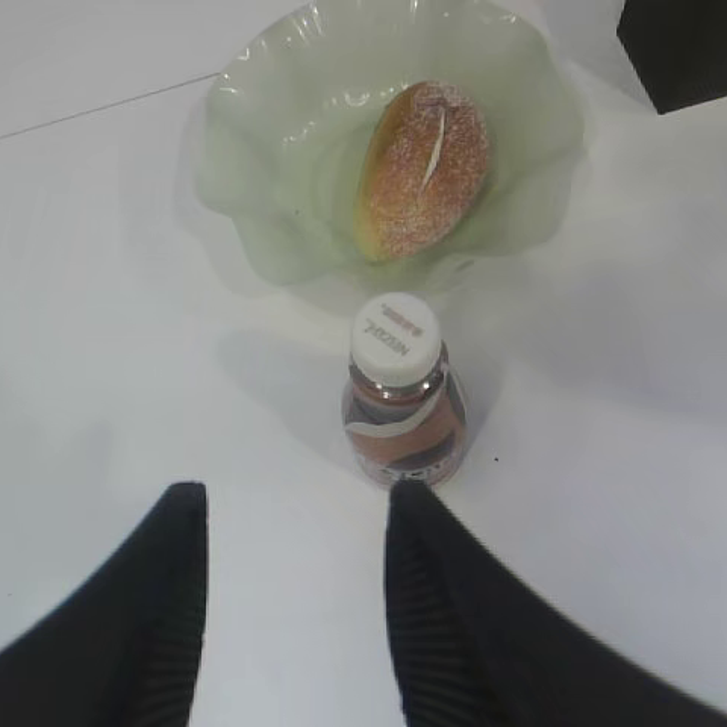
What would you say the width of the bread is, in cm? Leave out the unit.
6.6
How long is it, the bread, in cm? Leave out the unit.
10.1
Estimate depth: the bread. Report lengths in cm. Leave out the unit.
40.2
